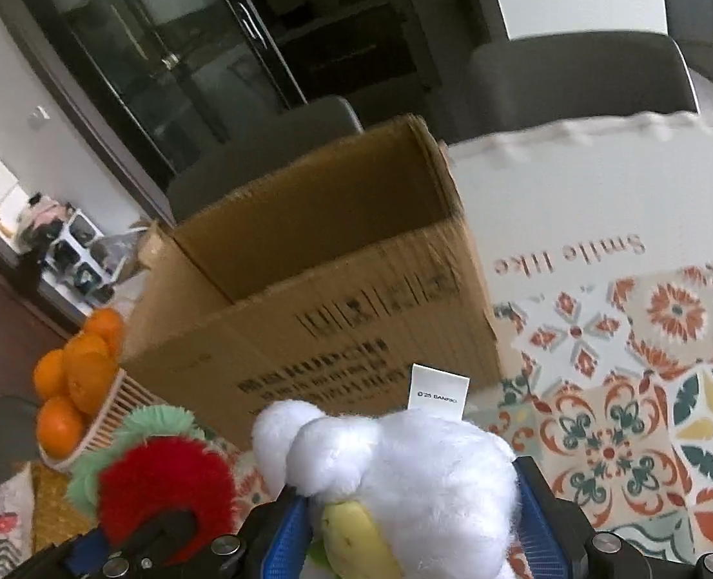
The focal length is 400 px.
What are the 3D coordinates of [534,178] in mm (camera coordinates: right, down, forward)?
(195, -134, 409)

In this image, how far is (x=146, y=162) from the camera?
5.033ft

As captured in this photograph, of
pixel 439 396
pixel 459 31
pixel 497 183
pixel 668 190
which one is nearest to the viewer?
pixel 439 396

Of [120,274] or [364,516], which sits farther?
[120,274]

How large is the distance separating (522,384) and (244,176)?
52.6 cm

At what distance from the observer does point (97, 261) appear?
159.9 centimetres

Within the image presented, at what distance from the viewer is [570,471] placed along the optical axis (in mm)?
206

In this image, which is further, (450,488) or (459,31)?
(459,31)

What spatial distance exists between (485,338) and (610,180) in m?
0.29

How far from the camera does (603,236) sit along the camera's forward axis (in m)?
0.32

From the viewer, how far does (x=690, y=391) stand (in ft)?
0.65

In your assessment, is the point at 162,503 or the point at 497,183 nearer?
the point at 162,503

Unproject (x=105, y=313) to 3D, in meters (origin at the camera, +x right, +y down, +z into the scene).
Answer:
(-0.368, 0.017, 0.497)

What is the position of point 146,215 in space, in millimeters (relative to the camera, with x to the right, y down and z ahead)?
(-966, -376, 1635)

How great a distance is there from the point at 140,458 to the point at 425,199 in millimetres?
273

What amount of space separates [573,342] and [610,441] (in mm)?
83

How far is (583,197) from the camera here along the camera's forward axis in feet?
1.18

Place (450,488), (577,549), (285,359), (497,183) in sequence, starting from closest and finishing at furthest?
(577,549) < (450,488) < (285,359) < (497,183)

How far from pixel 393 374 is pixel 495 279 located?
0.485 ft

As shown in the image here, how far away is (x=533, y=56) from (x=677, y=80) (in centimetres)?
24.0

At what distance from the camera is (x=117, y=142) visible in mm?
1414

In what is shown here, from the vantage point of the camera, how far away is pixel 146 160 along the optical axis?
152.7 centimetres

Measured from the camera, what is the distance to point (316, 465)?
3.58 inches
